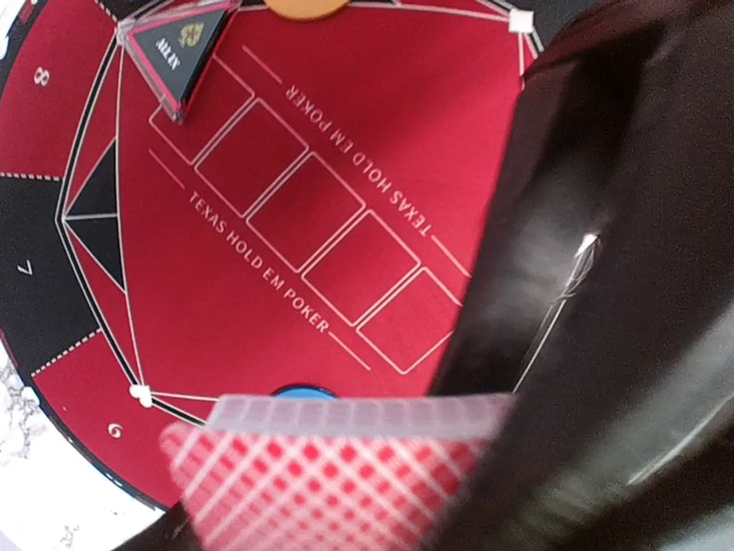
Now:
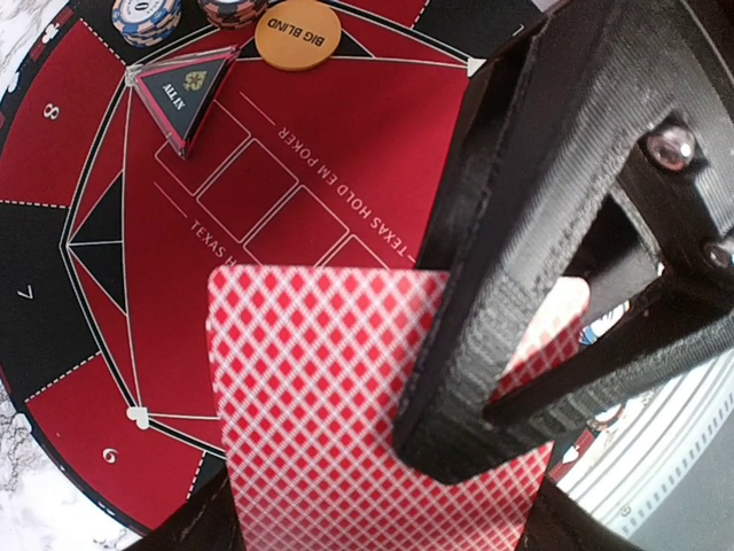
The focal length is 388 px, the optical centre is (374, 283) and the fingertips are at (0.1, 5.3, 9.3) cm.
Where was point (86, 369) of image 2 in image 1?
[88, 346]
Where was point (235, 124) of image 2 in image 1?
[237, 83]
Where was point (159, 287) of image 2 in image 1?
[158, 264]
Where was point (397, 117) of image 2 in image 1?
[425, 76]
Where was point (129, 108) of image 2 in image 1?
[120, 69]
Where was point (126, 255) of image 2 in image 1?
[122, 229]
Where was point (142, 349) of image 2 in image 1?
[143, 327]
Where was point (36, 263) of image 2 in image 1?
[33, 238]
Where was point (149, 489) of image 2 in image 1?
[154, 464]
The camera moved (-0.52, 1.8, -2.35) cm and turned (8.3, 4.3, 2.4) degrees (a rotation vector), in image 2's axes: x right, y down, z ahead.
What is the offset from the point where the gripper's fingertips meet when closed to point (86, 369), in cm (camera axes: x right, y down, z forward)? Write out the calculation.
Match in image 1: (88, 346)
Lens distortion: large, but it mostly cancels out here
Corrected for the turn = (88, 346) rotated by (-8.3, -4.3, -2.4) degrees = (32, 426)
Disparity in y = 426 − 369 = 57 px
Pixels from centre = 426 − 283 = 143 px
Depth = (focal length × move down − pixels from centre × move ahead) / disparity = (388 × 1.8 − 143 × (-2.35)) / 57 = (698.4 − (-336.05)) / 57 = 1034.45 / 57 = 18.1 cm
Right of the camera ≈ -16.9 cm
Down from the camera ≈ 5.0 cm
Offset = (right, down, depth) − fingertips = (-16.9, 5.0, 18.1) − (0.1, 5.3, 9.3) = (-17.0, -0.3, 8.8) cm
Between the fingers? no
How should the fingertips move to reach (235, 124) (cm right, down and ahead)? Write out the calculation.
Match in image 1: (237, 83)
Lens distortion: too large to triangulate
Depth by eye ≈ 18.8 cm
Right of the camera ≈ -7.5 cm
Down from the camera ≈ -8.5 cm
Offset = (right, down, depth) − fingertips = (-7.5, -8.5, 18.8) − (0.1, 5.3, 9.3) = (-7.6, -13.8, 9.5) cm
Between the fingers? no
